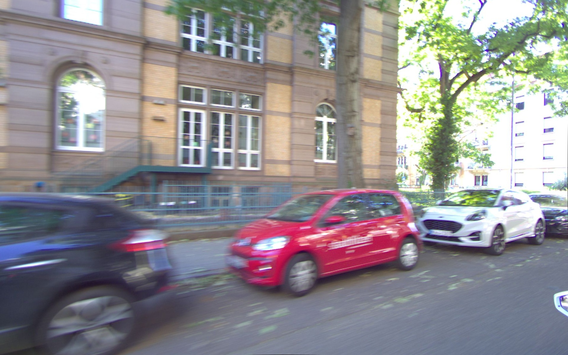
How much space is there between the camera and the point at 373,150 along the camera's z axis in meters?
16.2

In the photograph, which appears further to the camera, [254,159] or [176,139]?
[254,159]

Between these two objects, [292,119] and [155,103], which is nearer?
[155,103]

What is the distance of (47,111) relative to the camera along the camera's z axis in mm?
10335

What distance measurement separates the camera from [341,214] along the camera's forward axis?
14.8ft

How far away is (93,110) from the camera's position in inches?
450

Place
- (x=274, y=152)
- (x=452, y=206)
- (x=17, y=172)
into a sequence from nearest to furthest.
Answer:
(x=452, y=206)
(x=17, y=172)
(x=274, y=152)

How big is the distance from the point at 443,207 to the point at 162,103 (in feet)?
35.4

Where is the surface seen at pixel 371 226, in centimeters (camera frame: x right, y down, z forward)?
(142, 75, 486)

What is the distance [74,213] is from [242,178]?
10.7m

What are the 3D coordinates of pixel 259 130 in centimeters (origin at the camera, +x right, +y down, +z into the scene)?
(-130, -224, 1396)

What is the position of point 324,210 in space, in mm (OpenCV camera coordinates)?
(586, 452, 4506)

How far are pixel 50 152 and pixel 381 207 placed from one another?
1157 centimetres

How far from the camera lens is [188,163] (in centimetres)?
1270

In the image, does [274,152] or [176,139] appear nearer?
[176,139]

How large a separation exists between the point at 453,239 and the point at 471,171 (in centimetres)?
4594

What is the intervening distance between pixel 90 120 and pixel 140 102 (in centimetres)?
203

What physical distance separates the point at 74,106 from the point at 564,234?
703 inches

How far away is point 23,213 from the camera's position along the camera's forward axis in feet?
8.10

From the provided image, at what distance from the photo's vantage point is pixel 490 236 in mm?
6706

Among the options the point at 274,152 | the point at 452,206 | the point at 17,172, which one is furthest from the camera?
the point at 274,152

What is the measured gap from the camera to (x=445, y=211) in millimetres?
7009

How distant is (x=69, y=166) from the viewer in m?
10.8
